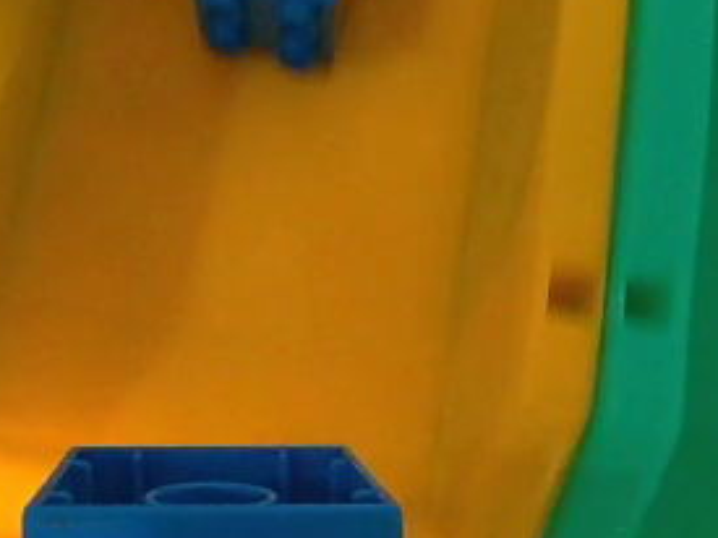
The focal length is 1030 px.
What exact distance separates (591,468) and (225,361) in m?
0.092

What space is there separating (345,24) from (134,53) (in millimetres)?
49

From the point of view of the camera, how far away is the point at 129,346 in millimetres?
216

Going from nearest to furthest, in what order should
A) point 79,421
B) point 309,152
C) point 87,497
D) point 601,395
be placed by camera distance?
point 87,497
point 601,395
point 79,421
point 309,152

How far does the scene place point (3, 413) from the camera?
21.0cm

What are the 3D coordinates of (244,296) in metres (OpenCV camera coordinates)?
(-0.025, 0.006, 0.222)

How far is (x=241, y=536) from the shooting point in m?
0.082

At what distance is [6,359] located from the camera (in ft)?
0.699

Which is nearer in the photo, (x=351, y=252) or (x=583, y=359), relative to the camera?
(x=583, y=359)

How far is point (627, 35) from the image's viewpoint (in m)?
0.158

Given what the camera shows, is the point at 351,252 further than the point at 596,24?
Yes

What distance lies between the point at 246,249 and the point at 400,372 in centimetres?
4.2

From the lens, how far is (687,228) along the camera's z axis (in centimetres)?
14.9

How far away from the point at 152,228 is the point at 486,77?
0.081m

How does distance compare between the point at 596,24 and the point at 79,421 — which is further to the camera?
the point at 79,421

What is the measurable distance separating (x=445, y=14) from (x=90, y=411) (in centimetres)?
12.0

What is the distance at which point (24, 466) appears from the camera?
6.64 inches

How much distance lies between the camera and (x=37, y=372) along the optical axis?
0.698ft

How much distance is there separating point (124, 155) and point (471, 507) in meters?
0.117

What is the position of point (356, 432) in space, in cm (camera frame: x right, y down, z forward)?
(-0.1, 3.4, 21.4)

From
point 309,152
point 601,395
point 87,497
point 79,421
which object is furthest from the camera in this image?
point 309,152

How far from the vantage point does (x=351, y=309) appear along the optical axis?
22.2 cm

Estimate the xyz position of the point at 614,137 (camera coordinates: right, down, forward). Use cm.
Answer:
(3.6, -1.9, 15.3)
